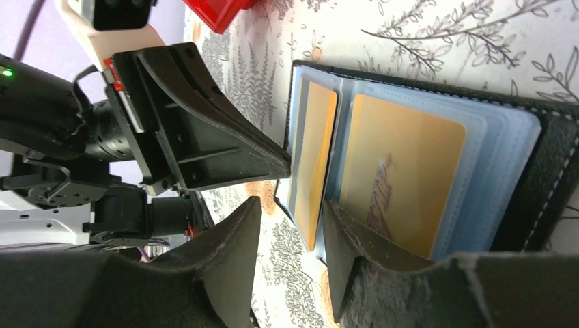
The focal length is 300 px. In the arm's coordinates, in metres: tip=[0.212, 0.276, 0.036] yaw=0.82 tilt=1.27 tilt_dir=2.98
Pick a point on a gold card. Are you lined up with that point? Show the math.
Gold card: at (405, 141)
Going straight down, the gripper lands at: (314, 202)
Offset right in the image ≈ 0.061 m
Offset up in the image ≈ 0.025 m
Image right, in the arm's axes = (cos(yaw), sin(yaw)) = (cos(0.82), sin(0.82)) = (0.682, 0.731)
Image up, in the arm's axes = (-sin(yaw), cos(yaw)) = (-0.731, 0.682)
Move = offset right · image right + offset up · image up = 0.061 · (0.682, 0.731) + 0.025 · (-0.731, 0.682) = (0.023, 0.062) m
New position = tip + move = (0.212, 0.276) + (0.023, 0.062) = (0.235, 0.338) m
Length of the move = √(0.023² + 0.062²) = 0.066 m
Lined up (within 0.02 m)? 0.066 ≥ 0.02, so no
